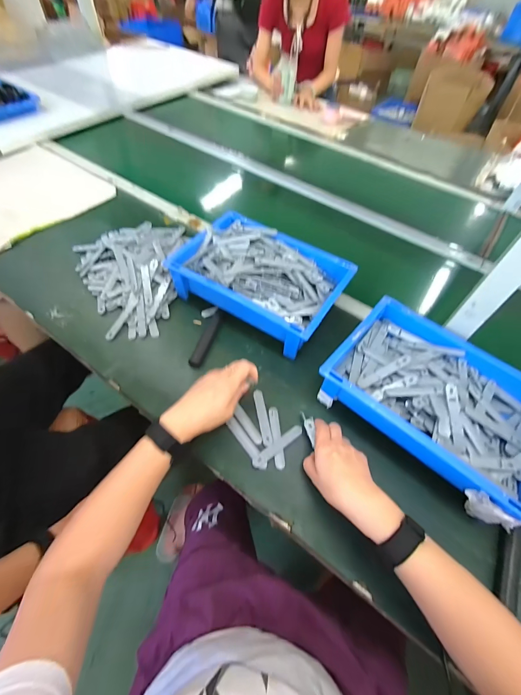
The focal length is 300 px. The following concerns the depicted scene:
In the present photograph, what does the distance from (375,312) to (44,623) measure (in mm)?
555

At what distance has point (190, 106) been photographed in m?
1.60

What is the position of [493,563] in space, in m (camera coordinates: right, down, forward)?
(0.301, 0.279, 0.391)

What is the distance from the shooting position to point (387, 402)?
46.2 cm

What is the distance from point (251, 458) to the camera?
0.44 m

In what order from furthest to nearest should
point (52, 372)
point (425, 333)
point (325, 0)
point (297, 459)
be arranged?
point (325, 0) → point (52, 372) → point (425, 333) → point (297, 459)

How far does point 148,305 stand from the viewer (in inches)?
23.33

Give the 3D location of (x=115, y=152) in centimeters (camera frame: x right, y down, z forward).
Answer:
(-89.2, -119.7, 186.1)

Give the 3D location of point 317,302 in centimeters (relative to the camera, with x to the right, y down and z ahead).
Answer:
(10.5, -8.3, 55.6)

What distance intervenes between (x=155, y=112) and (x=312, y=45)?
2.617 feet

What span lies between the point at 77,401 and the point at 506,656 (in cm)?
116.3

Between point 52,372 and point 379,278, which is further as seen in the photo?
point 379,278

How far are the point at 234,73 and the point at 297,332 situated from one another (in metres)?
1.67

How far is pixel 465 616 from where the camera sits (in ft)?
0.95

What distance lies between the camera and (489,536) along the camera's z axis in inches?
16.31

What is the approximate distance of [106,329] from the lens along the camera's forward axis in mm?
580

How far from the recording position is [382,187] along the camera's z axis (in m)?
1.44

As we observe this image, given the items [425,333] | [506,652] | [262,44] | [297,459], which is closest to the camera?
[506,652]

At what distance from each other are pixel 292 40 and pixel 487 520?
194.1cm

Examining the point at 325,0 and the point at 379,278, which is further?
the point at 379,278

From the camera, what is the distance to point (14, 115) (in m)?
0.99

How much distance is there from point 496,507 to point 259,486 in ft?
0.98

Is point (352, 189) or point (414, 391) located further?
point (352, 189)
